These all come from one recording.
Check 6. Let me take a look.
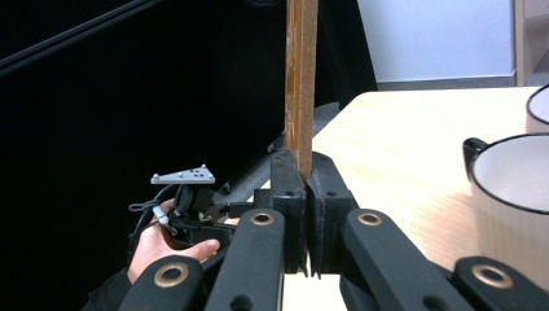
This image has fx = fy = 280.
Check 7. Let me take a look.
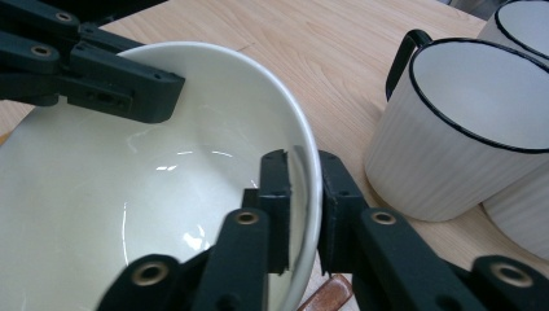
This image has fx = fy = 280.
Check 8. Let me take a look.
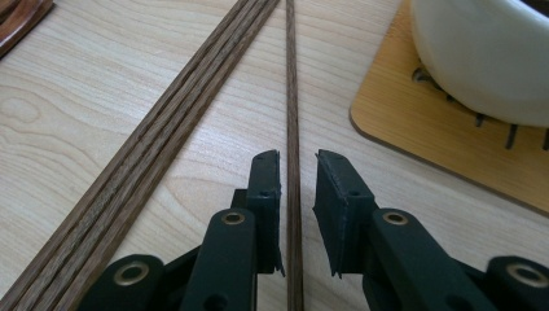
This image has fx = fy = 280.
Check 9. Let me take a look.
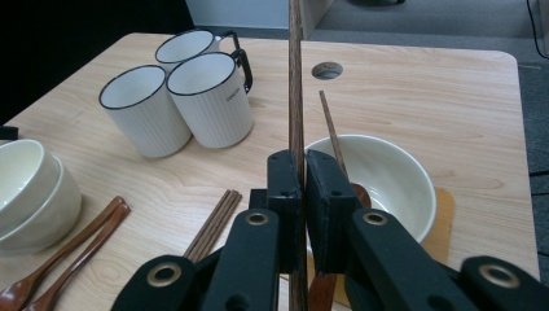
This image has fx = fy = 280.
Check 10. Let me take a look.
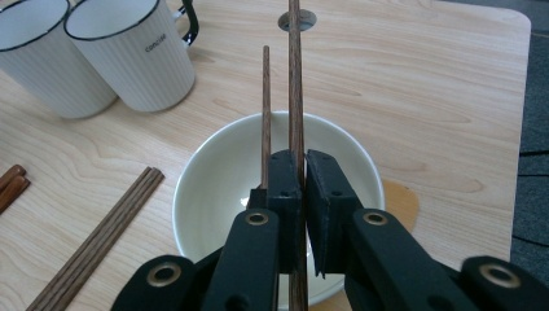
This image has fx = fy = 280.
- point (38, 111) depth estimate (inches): 13
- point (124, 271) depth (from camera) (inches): 9
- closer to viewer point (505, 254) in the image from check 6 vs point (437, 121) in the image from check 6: point (505, 254) in the image from check 6
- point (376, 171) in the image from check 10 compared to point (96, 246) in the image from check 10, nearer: point (376, 171) in the image from check 10
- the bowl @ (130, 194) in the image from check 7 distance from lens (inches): 5
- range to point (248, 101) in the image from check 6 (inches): 57
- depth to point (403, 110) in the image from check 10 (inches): 10
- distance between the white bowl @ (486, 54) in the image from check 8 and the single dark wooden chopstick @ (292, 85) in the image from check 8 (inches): 3
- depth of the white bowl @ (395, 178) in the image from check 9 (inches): 10
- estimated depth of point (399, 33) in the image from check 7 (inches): 14
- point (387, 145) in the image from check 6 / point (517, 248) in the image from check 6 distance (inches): 10
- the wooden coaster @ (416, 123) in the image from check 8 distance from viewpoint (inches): 5
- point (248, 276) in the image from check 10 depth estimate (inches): 2
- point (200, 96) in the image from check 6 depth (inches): 51
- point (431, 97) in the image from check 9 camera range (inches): 14
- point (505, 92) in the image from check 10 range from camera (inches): 10
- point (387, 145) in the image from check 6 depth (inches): 18
